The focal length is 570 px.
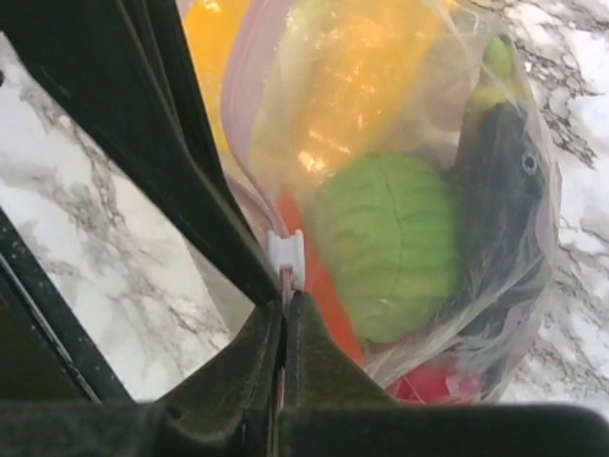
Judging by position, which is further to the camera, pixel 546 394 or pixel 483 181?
pixel 546 394

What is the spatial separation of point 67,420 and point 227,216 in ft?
0.262

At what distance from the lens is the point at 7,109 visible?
0.506 meters

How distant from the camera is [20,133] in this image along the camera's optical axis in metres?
0.499

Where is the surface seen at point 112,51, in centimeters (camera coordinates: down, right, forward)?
(-2.7, -2.9, 8.7)

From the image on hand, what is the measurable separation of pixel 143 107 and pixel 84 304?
40.3 centimetres

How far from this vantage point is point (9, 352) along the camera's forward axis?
0.407 ft

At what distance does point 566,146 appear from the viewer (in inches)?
16.33

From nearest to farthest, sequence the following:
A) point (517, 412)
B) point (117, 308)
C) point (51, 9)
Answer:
point (517, 412) < point (51, 9) < point (117, 308)

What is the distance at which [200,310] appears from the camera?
0.441 m

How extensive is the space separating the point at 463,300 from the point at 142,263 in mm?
288

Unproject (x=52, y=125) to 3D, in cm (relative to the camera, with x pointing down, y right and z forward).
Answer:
(-9.0, -21.9, 49.5)

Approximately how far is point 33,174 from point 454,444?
1.706 feet

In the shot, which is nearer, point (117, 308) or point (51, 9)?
point (51, 9)

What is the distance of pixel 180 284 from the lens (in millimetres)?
448

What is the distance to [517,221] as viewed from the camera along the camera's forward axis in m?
0.260

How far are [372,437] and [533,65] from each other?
45.4 centimetres

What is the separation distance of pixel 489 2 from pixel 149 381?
39.9 centimetres

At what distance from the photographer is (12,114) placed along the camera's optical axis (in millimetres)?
504

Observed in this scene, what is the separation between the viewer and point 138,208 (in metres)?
0.466

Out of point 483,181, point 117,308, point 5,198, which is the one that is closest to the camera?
point 483,181

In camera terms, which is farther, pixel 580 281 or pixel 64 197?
pixel 64 197

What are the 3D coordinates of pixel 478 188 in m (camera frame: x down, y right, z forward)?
(-0.018, 0.078, 0.255)
